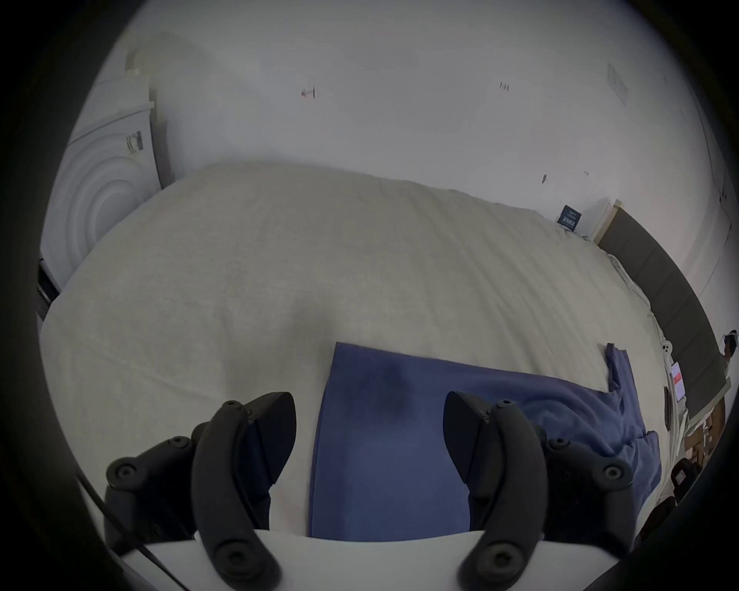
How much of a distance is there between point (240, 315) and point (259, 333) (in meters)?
0.033

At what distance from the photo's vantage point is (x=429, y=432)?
0.154 metres

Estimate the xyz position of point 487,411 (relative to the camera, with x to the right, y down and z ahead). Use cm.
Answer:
(4.8, 4.8, 7.4)

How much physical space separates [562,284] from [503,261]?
0.184 meters

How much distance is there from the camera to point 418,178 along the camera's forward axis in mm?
704

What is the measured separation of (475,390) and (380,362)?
0.324 feet

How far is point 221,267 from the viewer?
24.2 centimetres

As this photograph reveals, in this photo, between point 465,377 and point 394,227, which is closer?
point 465,377

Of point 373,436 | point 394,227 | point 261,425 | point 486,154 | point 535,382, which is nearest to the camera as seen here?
point 261,425

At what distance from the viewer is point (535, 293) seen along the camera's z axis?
0.323m

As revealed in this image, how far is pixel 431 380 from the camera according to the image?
0.186 m

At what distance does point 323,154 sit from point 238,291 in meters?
0.633

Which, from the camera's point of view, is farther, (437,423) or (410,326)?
(410,326)

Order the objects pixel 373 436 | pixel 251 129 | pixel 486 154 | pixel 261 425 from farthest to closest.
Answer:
pixel 486 154, pixel 251 129, pixel 373 436, pixel 261 425

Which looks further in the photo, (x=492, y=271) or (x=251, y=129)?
(x=251, y=129)

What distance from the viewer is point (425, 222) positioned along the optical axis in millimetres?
418

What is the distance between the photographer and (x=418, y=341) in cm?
22.0

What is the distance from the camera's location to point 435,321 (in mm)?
242

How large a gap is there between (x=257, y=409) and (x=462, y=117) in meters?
0.870

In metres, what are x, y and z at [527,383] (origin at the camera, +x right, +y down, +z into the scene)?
(0.174, 0.097, 0.189)

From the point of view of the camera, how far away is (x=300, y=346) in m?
0.194

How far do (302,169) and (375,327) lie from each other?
57.5cm

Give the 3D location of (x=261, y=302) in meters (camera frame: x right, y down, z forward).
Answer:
(-0.118, 0.006, 0.219)
